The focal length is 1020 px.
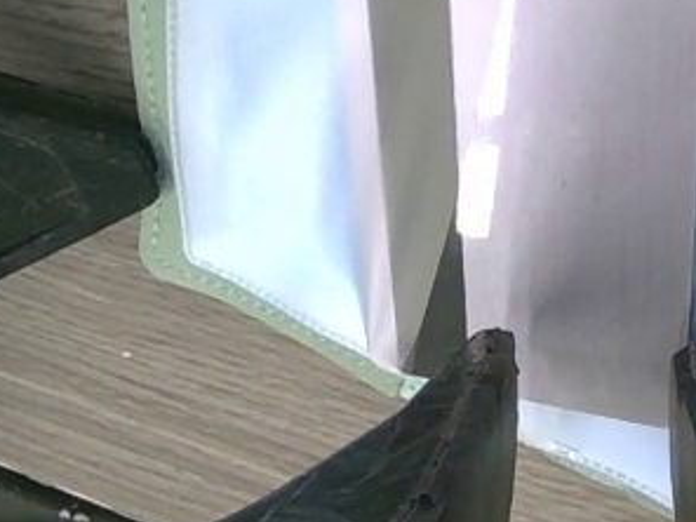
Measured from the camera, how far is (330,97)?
0.545 ft

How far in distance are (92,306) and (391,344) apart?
0.250 feet

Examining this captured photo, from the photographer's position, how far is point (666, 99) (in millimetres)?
133

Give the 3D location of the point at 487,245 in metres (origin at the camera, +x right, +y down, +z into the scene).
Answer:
(0.022, -0.002, 0.159)

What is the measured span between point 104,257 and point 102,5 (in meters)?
0.052

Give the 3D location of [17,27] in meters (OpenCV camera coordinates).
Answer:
(-0.058, -0.043, 0.204)

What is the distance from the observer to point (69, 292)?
230mm

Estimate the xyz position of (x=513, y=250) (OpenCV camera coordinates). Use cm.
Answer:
(2.6, -0.2, 15.7)

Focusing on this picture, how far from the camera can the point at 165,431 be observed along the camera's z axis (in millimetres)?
233

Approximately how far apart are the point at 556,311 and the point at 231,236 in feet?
0.209

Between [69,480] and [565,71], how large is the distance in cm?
17.2

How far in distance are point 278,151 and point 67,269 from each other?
7.0 cm

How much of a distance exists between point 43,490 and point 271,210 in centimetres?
12.2

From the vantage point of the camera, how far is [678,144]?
5.30 inches

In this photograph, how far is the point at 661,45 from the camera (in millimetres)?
130

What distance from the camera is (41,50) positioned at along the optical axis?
0.667 feet

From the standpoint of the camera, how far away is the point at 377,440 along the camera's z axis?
0.349 feet

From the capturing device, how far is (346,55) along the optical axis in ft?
0.527
